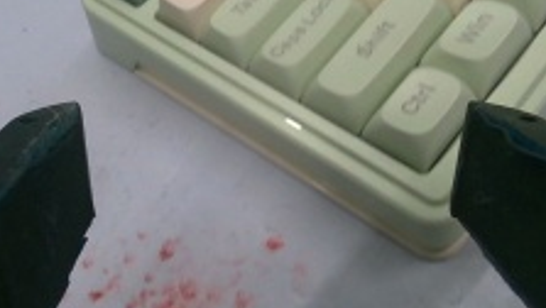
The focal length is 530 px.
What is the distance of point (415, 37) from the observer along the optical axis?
133 millimetres

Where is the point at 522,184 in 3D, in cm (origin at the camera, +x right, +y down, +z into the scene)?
(4.0, 0.5, 8.8)

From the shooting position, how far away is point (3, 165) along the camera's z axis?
80 mm

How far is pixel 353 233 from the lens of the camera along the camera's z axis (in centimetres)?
14.2

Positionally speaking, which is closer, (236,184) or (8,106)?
(236,184)

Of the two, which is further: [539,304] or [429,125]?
[429,125]

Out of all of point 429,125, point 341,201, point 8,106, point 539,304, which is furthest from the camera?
point 8,106

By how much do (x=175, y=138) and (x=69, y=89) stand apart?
5.5cm

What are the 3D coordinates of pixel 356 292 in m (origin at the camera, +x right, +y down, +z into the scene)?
(0.021, 0.035, 0.134)

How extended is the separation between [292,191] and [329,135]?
2.8 cm

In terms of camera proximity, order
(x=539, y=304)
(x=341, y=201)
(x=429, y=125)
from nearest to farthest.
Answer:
(x=539, y=304), (x=429, y=125), (x=341, y=201)

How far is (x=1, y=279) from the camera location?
0.236 feet

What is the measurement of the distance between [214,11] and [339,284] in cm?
8.5

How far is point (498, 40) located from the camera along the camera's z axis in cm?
12.6

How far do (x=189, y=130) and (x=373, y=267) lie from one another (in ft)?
0.245

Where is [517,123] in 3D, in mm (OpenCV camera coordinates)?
(42, -5, 93)

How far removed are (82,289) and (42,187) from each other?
79mm

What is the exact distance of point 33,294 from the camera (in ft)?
0.262

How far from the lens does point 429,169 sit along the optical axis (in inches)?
4.84

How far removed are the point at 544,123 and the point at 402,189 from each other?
0.036m

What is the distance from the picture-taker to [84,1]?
0.176m

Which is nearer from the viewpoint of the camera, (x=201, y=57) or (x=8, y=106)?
(x=201, y=57)

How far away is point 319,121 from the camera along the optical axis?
0.134 metres
